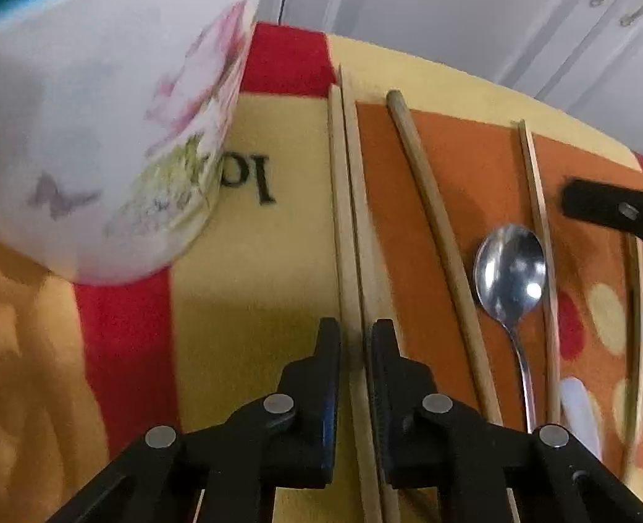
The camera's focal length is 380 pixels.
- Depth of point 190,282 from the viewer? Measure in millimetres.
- Somewhere near 132 mm.
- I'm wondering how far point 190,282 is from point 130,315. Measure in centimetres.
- 2.6 cm or so.
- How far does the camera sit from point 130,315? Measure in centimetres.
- It's 12.2 cm away.
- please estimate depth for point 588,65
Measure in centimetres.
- Estimated at 44.5 cm.
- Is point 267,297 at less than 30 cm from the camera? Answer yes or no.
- Yes.
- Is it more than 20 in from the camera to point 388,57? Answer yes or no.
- No.
